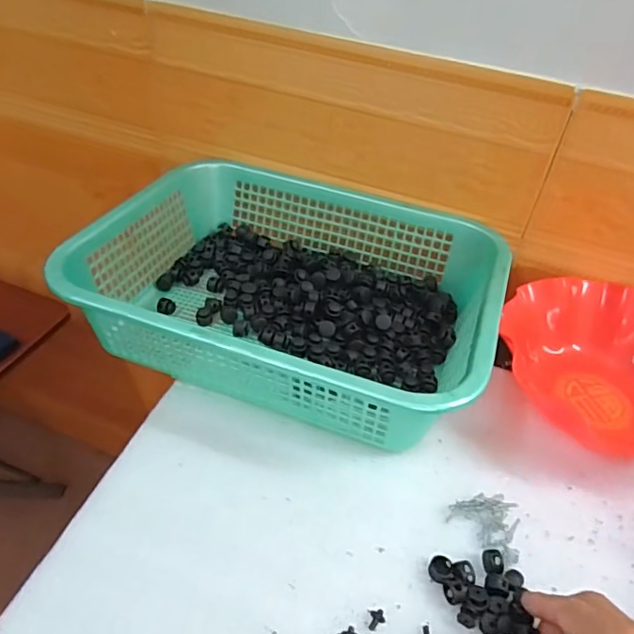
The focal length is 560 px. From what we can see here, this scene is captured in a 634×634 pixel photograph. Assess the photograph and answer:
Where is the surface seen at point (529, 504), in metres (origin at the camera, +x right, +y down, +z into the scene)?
(0.175, 0.155, 0.458)

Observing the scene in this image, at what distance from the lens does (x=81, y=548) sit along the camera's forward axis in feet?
1.32

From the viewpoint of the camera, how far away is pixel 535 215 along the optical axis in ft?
1.95

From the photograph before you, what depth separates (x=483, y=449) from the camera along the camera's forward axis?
497 mm

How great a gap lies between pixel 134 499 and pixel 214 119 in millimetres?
455

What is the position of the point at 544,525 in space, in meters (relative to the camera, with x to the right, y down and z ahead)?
(0.182, 0.167, 0.446)

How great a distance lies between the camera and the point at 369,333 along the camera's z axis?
57.5 centimetres

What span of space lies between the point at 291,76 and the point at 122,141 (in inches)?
10.41

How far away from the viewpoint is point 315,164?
0.67m

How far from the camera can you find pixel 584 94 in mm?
507

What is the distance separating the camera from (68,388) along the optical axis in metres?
1.44

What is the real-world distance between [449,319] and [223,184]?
0.31m

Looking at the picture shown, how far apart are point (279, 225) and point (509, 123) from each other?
28.5 cm

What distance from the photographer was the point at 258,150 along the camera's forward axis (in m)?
0.69

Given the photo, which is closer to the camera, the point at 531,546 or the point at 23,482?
the point at 531,546

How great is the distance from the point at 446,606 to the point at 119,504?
252 millimetres

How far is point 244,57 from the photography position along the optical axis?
61.5 centimetres

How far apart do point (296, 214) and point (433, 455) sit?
0.34 m

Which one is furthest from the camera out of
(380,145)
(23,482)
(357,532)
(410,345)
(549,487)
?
(23,482)

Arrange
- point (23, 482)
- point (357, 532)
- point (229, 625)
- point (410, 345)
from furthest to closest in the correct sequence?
point (23, 482) > point (410, 345) > point (357, 532) > point (229, 625)

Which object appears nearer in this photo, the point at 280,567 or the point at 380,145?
the point at 280,567

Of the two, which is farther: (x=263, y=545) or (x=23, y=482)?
(x=23, y=482)

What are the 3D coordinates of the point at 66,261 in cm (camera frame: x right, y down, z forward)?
(-22.1, -4.9, 49.0)
